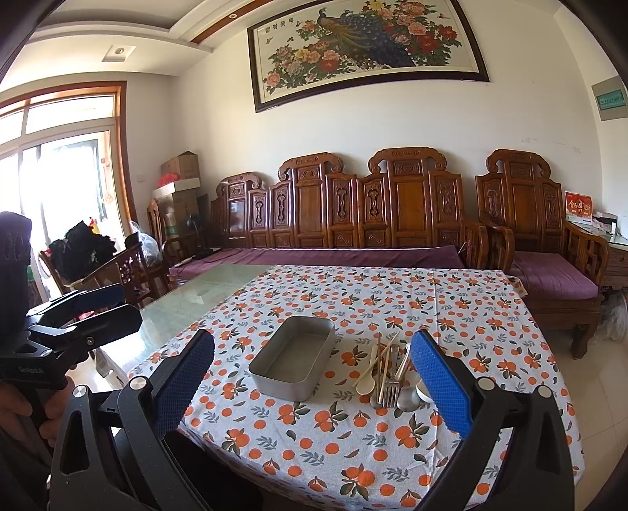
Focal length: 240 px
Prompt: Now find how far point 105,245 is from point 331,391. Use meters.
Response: 1.96

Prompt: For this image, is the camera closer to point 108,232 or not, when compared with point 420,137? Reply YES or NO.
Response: NO

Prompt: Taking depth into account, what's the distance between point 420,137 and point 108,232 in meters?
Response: 2.86

